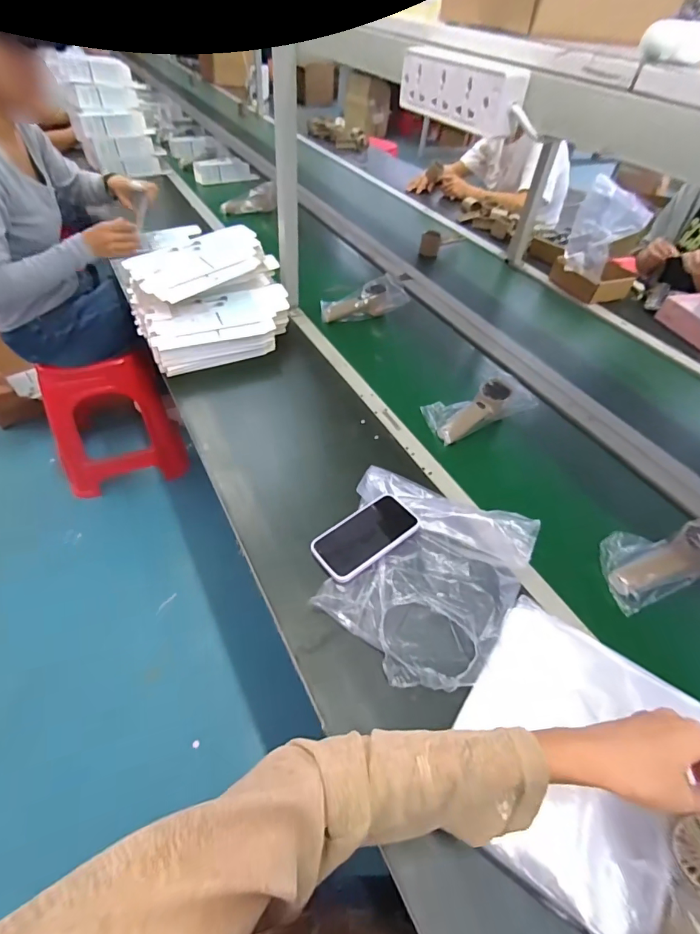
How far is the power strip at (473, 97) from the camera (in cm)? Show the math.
Edge pixels: (401, 74), (523, 104)
Real size: about 12.8 cm
Size in the image = sqrt((523 - 401)^2 + (104 - 74)^2) = 126 px
Focal length: about 440 px
Distance from the camera = focal length * real size / size in the image = 440 * 12.8 / 126 = 44.7 cm
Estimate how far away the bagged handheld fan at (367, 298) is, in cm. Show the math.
Edge pixels: (322, 320), (402, 286)
Real size: about 20.4 cm
Size in the image = sqrt((402 - 322)^2 + (320 - 286)^2) = 87 px
Distance from the camera = focal length * real size / size in the image = 440 * 20.4 / 87 = 103.2 cm
